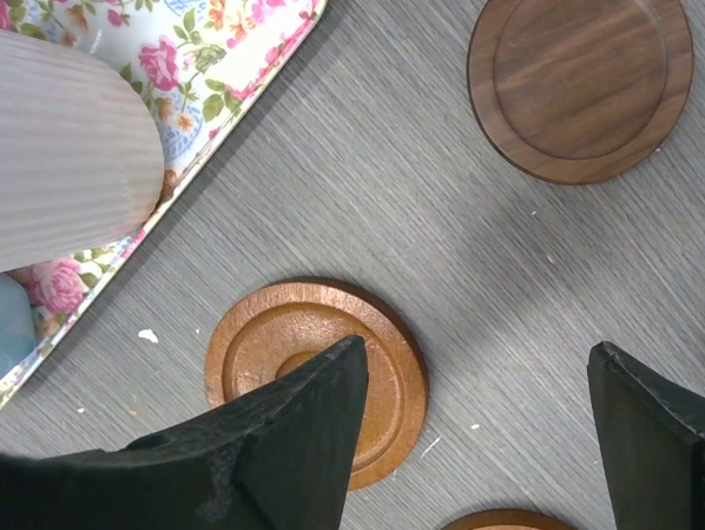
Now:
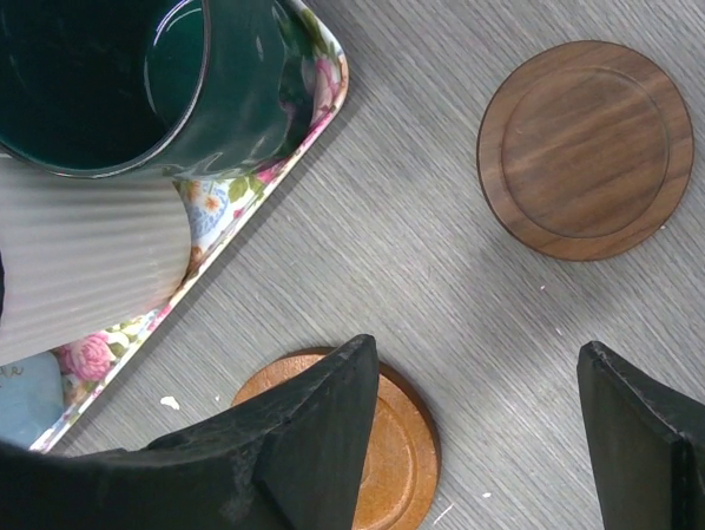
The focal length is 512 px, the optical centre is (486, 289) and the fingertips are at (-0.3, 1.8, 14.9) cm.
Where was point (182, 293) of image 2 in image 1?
[155, 218]
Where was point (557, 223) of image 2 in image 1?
[549, 144]
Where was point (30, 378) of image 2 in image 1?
out of view
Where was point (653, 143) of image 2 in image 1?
[651, 58]
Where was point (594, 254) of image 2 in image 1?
[588, 176]
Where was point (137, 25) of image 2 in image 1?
out of view
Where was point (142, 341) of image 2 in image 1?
[115, 270]
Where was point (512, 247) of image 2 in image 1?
[502, 170]
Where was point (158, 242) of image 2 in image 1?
[126, 164]
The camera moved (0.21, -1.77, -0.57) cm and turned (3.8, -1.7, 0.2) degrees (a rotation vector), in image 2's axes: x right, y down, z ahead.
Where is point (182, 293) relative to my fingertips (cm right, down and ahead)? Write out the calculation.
Match in image 1: (155, 218)
Lens distortion: small
Corrected for the turn = (155, 218) rotated by (-3.8, 1.7, -0.2) degrees = (178, 254)
Parallax in y = 254 − 293 = -39 px
Pixels from centre = 254 − 289 = -35 px
Depth = (focal length × move down − pixels from centre × move ahead) / parallax = (512 × (-1.77) − (-35) × (-0.57)) / (-39) = (-906.24 − 19.95) / (-39) = -926.19 / (-39) = 23.7 cm
Right of the camera ≈ -14.3 cm
Down from the camera ≈ 0.2 cm
From the fingertips = (right, down, depth) − fingertips = (-14.3, 0.2, 23.7) − (-0.3, 1.8, 14.9) = (-14.0, -1.6, 8.8) cm
Would the fingertips close on that exact spot? no
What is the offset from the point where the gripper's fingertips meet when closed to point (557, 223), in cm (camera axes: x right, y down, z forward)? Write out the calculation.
Match in image 1: (549, 144)
Lens distortion: small
Corrected for the turn = (549, 144) rotated by (-3.8, 1.7, -0.2) degrees = (563, 179)
Parallax in y = 179 − 223 = -44 px
Pixels from centre = 179 − 289 = -110 px
Depth = (focal length × move down − pixels from centre × move ahead) / parallax = (512 × (-1.77) − (-110) × (-0.57)) / (-44) = (-906.24 − 62.7) / (-44) = -968.94 / (-44) = 22.0 cm
Right of the camera = (x − centre x) × depth / focal length = (557 − 486) × 22.0 / 512 = 3.1 cm
Down from the camera = (y − centre y) × depth / focal length = (223 − 289) × 22.0 / 512 = -2.8 cm
From the fingertips = (right, down, depth) − fingertips = (3.1, -2.8, 22.0) − (-0.3, 1.8, 14.9) = (3.4, -4.6, 7.1) cm
Would the fingertips close on that exact spot? no
